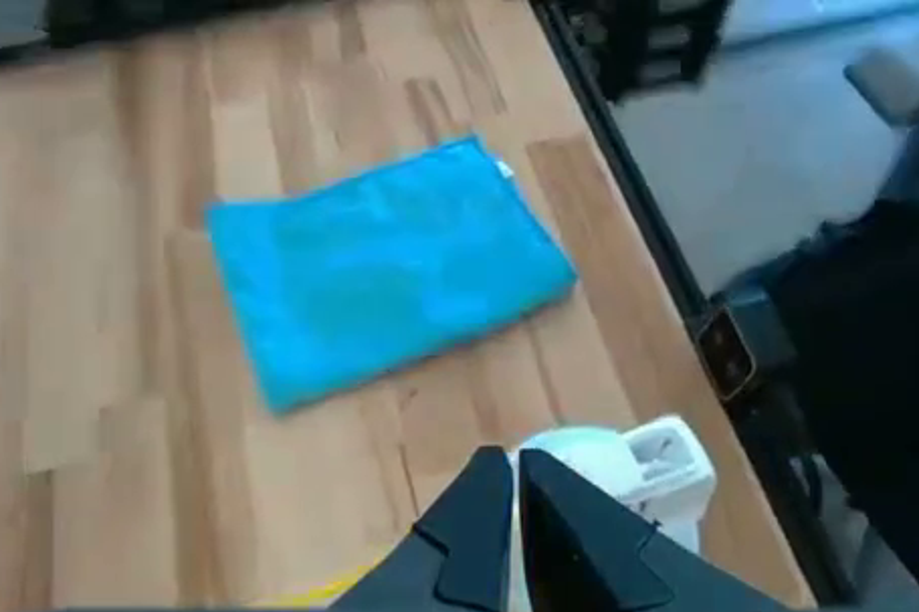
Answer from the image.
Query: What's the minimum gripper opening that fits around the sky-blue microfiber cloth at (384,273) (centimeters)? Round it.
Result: 20
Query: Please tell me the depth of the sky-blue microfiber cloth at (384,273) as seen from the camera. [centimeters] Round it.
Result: 42
